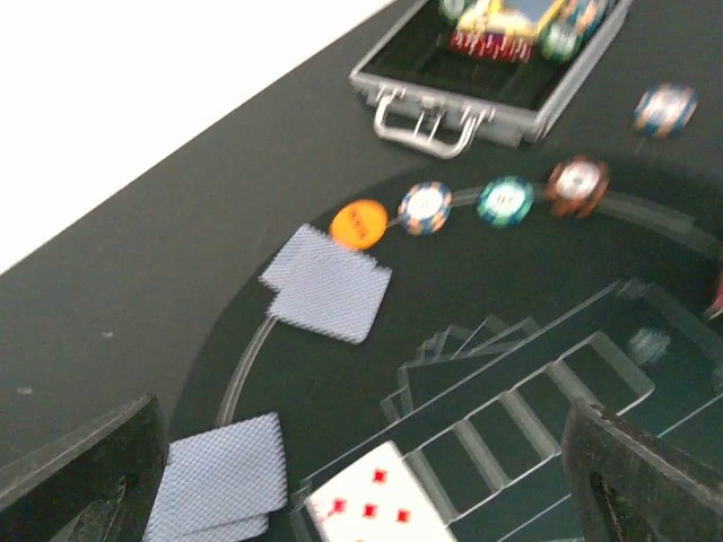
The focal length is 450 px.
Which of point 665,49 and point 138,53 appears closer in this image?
point 665,49

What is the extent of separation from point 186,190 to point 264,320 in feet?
0.683

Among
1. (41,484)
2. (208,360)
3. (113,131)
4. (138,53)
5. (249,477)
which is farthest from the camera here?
(113,131)

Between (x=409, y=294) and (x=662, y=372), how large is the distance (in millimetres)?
169

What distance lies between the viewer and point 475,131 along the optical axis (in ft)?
1.302

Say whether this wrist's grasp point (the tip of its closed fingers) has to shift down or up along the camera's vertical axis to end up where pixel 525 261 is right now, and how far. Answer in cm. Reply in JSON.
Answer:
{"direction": "up", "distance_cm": 4.2}

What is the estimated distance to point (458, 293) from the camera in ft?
1.081

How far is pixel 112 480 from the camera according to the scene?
0.249 feet

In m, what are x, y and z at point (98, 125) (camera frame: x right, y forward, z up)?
(-0.278, 0.463, 0.156)

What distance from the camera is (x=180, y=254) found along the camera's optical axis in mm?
430

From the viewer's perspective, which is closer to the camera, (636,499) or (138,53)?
(636,499)

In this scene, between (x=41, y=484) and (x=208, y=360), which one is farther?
(x=208, y=360)

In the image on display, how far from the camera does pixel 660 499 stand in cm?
6.4

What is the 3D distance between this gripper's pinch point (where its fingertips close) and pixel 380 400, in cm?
21.4

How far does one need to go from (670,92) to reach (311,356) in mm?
368

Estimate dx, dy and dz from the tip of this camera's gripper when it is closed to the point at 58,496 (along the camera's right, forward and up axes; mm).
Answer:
(-44, -33, 1)

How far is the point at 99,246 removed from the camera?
0.471m

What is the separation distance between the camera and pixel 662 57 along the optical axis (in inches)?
15.76

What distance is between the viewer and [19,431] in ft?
1.215

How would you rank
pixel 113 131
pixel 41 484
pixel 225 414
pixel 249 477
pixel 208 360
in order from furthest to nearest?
pixel 113 131 > pixel 208 360 > pixel 225 414 > pixel 249 477 > pixel 41 484

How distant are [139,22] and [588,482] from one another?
1.692 feet

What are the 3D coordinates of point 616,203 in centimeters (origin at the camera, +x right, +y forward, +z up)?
(19.2, 33.3, 5.3)

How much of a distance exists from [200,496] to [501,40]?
0.483m

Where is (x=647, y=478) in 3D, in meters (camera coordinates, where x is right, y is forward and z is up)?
(0.044, 0.067, -0.031)

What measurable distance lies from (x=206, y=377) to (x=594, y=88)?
42.2 cm

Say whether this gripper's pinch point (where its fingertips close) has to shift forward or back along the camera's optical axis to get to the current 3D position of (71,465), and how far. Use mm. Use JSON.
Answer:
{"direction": "back", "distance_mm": 29}

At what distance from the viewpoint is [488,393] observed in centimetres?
28.6
